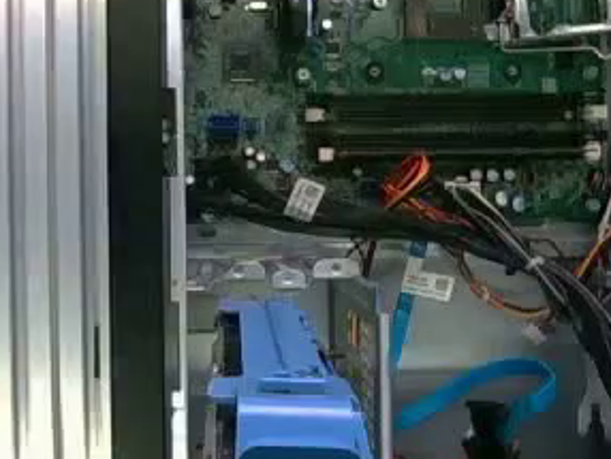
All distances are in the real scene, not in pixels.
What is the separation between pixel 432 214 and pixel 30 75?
0.757 ft

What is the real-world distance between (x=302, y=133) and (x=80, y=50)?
13.3 centimetres

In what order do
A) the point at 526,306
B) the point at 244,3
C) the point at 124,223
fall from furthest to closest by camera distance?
the point at 526,306
the point at 244,3
the point at 124,223

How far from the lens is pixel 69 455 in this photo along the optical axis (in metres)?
0.468

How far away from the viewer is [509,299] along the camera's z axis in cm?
48.3

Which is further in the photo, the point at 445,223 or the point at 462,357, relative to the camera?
the point at 462,357

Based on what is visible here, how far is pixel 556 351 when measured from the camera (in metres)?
0.491

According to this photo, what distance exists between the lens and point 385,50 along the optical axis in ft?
1.508

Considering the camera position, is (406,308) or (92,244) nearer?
(406,308)

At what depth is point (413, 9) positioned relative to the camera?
459mm

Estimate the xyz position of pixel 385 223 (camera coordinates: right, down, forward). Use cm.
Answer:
(3.6, -0.3, 39.2)

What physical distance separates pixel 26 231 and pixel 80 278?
0.130 ft

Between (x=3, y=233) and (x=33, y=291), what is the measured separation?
3.6cm

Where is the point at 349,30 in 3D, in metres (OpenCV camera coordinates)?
(0.023, -0.107, 0.457)

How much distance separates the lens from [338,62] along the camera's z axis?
457mm

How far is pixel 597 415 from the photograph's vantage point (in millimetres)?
434

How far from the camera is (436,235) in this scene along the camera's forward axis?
16.00 inches

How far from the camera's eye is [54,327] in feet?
1.529

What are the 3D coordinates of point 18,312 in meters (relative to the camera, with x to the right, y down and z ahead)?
(-0.160, 0.046, 0.463)

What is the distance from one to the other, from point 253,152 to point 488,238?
12.7 centimetres

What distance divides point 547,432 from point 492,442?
207 millimetres

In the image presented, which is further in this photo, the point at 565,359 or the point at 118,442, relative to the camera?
the point at 565,359

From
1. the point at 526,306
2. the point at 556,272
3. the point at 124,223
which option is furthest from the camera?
the point at 526,306
